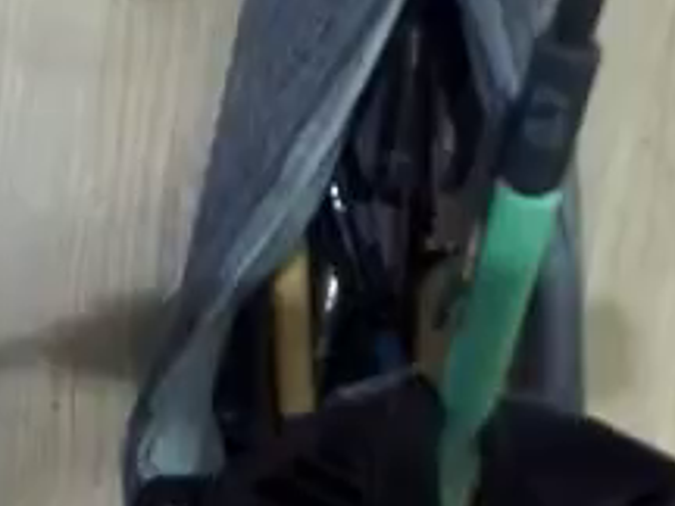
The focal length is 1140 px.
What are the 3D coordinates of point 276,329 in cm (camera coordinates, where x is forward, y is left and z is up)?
(30.2, 1.6, -2.0)

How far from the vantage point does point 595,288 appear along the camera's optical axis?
346 millimetres

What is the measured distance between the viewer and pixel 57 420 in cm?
33.4

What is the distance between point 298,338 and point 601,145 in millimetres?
116

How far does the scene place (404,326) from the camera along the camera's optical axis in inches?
12.31

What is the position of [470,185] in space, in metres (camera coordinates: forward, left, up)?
(0.306, -0.036, 0.018)

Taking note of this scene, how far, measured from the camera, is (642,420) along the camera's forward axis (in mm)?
346

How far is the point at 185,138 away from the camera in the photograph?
1.113 feet

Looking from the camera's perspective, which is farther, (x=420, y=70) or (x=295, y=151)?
(x=420, y=70)

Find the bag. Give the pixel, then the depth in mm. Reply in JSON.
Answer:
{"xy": [323, 132], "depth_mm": 251}

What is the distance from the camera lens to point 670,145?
0.349 m

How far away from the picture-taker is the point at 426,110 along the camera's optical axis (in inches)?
11.92

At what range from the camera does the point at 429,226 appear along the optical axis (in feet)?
1.034

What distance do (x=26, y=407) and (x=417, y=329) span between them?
0.114m

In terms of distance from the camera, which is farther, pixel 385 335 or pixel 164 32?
pixel 164 32

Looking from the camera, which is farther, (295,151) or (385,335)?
(385,335)

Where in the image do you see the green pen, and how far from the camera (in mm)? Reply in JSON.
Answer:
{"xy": [504, 282], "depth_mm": 189}

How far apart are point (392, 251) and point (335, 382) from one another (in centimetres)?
3.9

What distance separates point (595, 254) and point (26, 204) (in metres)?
0.167
